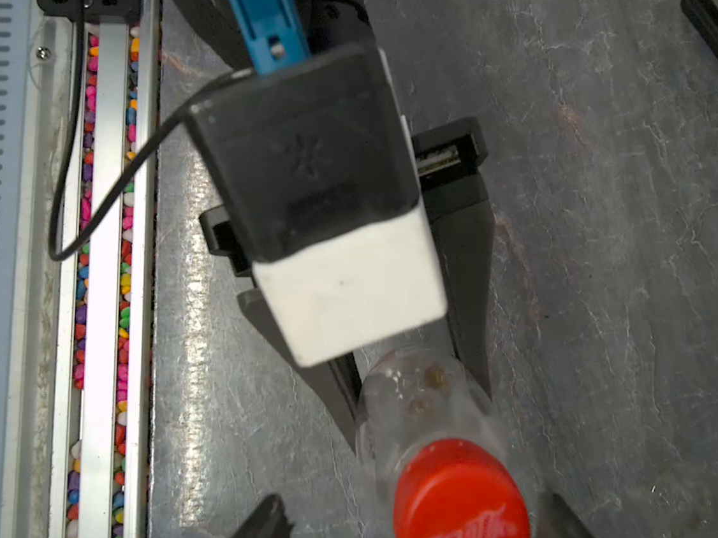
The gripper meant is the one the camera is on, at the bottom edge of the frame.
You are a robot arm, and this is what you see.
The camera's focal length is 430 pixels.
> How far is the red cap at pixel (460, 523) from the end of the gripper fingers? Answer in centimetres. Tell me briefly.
Estimated at 1.3 centimetres.
